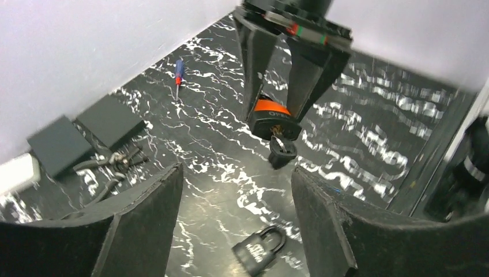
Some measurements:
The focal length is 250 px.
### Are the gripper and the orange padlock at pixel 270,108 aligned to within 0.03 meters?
No

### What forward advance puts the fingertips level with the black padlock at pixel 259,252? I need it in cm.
3.4 centimeters along the approach axis.

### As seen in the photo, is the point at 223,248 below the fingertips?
Yes.

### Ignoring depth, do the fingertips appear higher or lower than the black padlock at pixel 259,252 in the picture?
In the picture, the fingertips appear higher than the black padlock at pixel 259,252.

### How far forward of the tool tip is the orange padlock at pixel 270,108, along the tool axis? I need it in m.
I'd say 0.085 meters.

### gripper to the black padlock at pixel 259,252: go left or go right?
Right, no doubt.

